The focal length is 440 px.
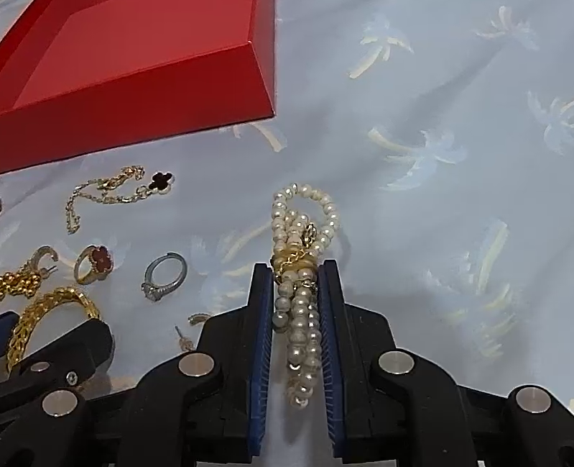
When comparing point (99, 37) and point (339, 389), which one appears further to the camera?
point (99, 37)

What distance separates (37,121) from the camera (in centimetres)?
23.6

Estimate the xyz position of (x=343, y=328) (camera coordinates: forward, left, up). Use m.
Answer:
(0.090, -0.011, -0.020)

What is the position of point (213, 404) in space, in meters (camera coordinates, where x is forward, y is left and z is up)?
(0.074, 0.013, -0.030)

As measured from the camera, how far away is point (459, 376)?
0.479 ft

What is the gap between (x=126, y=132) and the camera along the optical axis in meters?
0.247

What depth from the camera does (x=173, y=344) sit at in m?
0.180

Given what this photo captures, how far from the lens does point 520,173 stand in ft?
0.603

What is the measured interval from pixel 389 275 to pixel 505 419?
109mm

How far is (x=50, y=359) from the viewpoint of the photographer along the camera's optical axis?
13.4 cm

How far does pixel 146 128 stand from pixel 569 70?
25.2cm

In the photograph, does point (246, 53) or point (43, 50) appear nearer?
point (246, 53)

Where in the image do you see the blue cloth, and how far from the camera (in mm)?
[546, 131], 192 mm

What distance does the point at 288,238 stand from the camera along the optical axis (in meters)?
0.135

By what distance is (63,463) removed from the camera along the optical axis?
0.055 m

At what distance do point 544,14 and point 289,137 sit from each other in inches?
7.81

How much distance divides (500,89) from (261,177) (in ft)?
0.451
